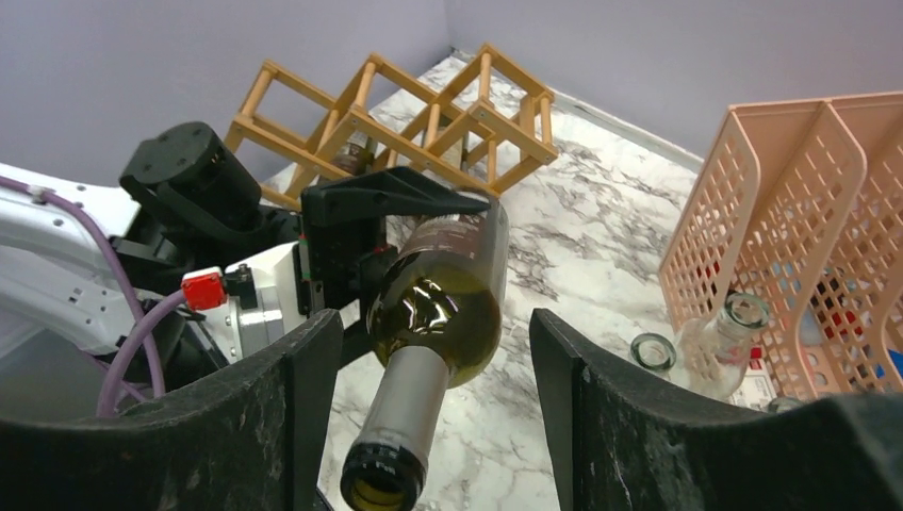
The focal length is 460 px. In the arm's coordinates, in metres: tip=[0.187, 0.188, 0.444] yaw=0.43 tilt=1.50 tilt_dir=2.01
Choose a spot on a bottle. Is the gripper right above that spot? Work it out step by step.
Bottle: at (433, 316)
Spot straight below the gripper: (497, 509)
Error right in the picture ≈ -0.013 m
Error up in the picture ≈ 0.038 m
Picture right, in the arm's axes = (cos(yaw), sin(yaw)) = (cos(0.43), sin(0.43)) = (0.909, 0.417)
Picture up, in the arm's axes = (-sin(yaw), cos(yaw)) = (-0.417, 0.909)
Move = error right × picture right + error up × picture up = -0.013 × (0.909, 0.417) + 0.038 × (-0.417, 0.909) = (-0.028, 0.029) m
Goal = tip + move = (0.187, 0.188) + (-0.028, 0.029) = (0.159, 0.217) m
Length of the move = √((-0.028)² + 0.029²) = 0.040 m
Lined up (within 0.02 m)? 0.040 ≥ 0.02, so no
